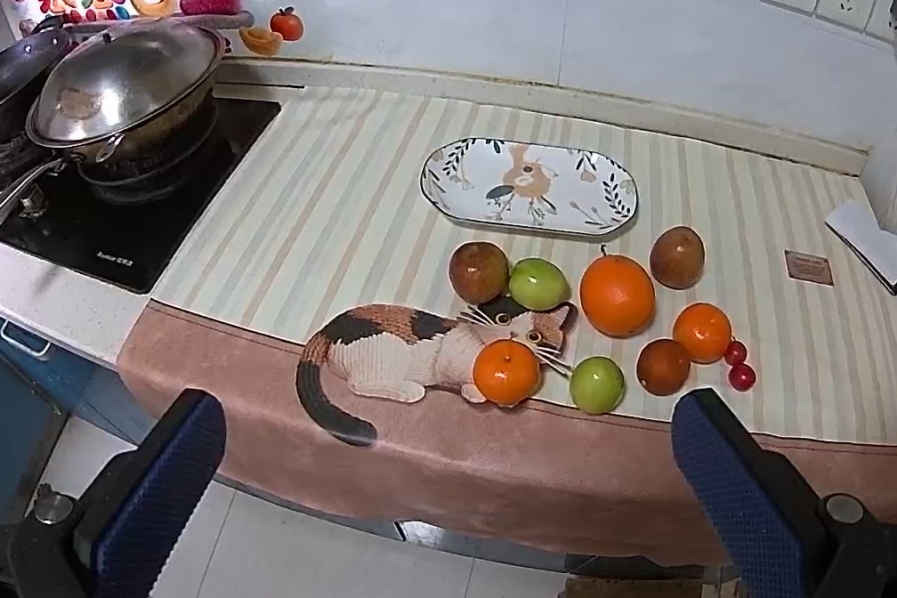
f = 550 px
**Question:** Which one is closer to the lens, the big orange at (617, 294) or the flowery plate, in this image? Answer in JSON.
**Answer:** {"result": "big orange"}

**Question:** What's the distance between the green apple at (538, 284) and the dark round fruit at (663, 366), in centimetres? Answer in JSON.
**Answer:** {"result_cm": 15.4}

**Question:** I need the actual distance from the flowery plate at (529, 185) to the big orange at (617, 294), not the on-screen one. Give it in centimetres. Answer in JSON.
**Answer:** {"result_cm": 22.8}

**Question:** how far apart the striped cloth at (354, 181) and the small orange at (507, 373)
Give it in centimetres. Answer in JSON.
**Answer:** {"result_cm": 36.2}

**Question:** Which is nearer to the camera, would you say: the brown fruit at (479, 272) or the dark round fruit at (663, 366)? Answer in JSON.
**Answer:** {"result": "dark round fruit"}

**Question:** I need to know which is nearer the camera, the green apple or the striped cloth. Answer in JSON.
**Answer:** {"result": "green apple"}

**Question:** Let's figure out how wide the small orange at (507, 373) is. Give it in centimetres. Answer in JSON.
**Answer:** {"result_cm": 6.6}

